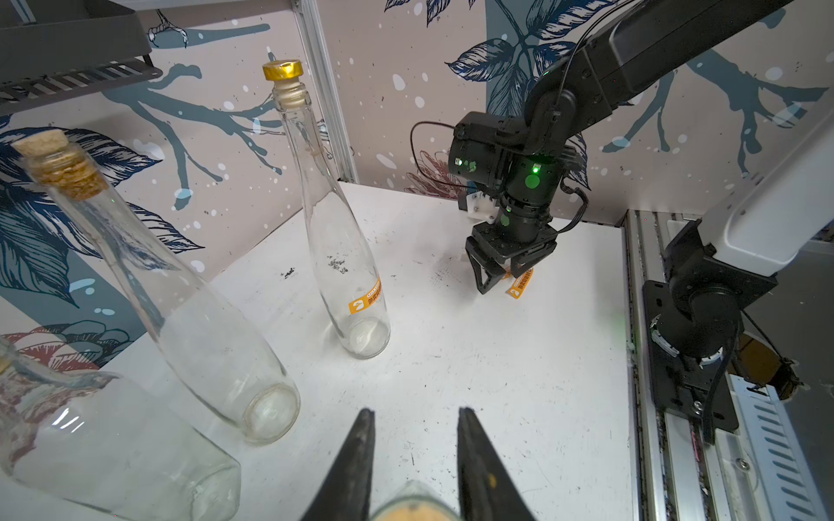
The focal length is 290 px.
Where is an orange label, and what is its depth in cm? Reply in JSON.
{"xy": [365, 298], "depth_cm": 35.0}
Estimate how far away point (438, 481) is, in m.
0.30
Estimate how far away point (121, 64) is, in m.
0.34
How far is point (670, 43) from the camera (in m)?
0.21
